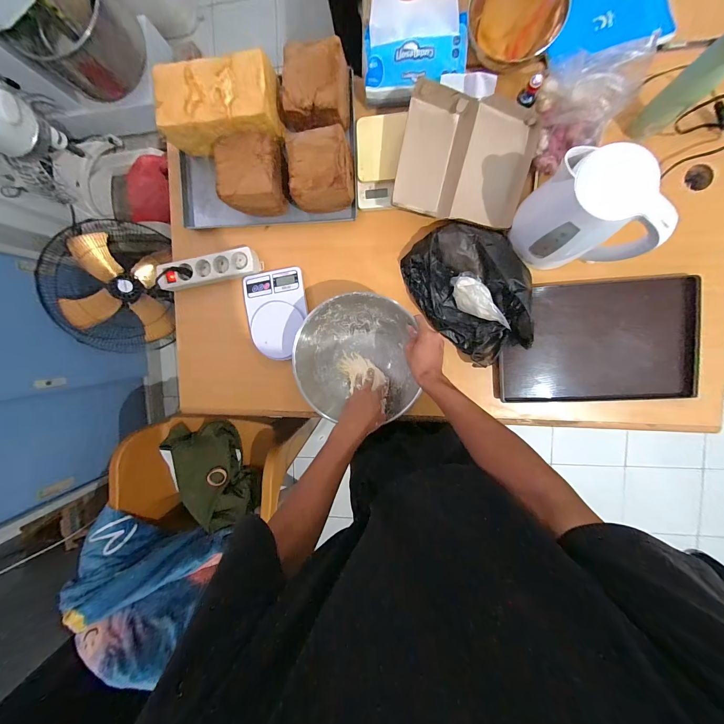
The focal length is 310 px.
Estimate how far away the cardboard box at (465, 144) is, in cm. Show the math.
Edge pixels: (402, 141), (528, 171)
Physical span ≈ 24.9 cm
Apparent span = √((528 − 402)² + (171 − 141)²) = 130 px
Depth = focal length × physical span / apparent span = 310 × 24.9 / 130 = 59.4 cm
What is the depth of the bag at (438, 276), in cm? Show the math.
Edge pixels: (446, 221), (526, 348)
Physical span ≈ 30.2 cm
Apparent span = √((526 − 446)² + (348 − 221)²) = 150 px
Depth = focal length × physical span / apparent span = 310 × 30.2 / 150 = 62.4 cm
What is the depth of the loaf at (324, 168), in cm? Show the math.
Edge pixels: (321, 127), (321, 213)
Physical span ≈ 16.6 cm
Apparent span = 213 − 127 = 86 px
Depth = focal length × physical span / apparent span = 310 × 16.6 / 86 = 59.8 cm
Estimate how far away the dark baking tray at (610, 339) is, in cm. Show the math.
Edge pixels: (499, 355), (699, 349)
Physical span ≈ 41.0 cm
Apparent span = √((699 − 499)² + (355 − 349)²) = 200 px
Depth = focal length × physical span / apparent span = 310 × 41.0 / 200 = 63.5 cm
